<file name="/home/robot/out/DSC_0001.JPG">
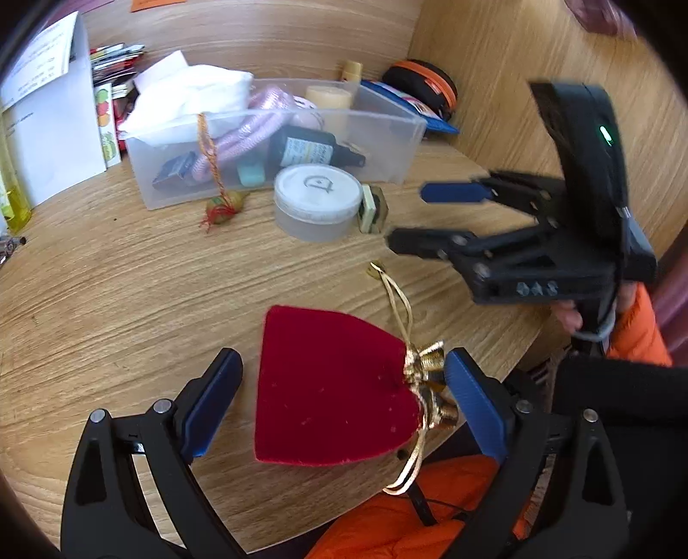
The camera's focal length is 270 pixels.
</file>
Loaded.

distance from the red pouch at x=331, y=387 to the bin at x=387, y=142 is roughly 0.208m
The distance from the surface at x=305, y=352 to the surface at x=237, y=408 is 0.044m.
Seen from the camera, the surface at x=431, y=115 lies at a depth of 0.353m.
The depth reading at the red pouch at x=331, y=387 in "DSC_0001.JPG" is 0.107m.
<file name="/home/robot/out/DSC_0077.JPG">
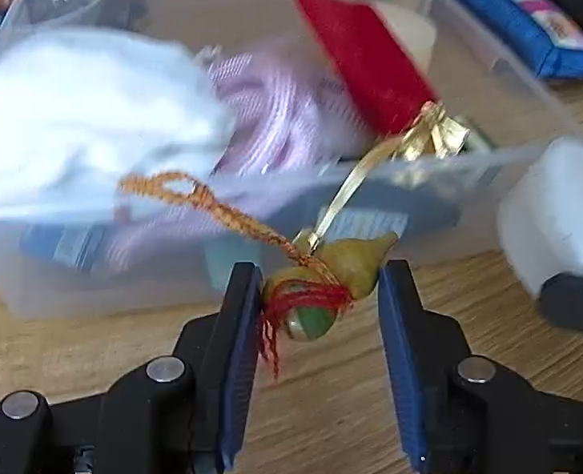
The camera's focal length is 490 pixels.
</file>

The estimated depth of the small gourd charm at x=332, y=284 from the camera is 0.126m.
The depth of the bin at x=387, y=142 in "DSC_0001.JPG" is 0.217m.
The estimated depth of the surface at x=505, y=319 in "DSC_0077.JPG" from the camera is 0.218m.
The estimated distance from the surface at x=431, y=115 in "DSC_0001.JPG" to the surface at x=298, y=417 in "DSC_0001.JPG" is 0.439m.
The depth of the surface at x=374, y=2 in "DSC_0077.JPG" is 0.272m.
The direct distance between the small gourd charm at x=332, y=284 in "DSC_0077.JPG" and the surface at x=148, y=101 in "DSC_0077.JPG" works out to 0.068m.
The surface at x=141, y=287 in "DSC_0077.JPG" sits 0.186m from the camera.
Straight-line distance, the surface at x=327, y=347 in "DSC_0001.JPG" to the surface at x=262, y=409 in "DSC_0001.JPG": 0.042m.
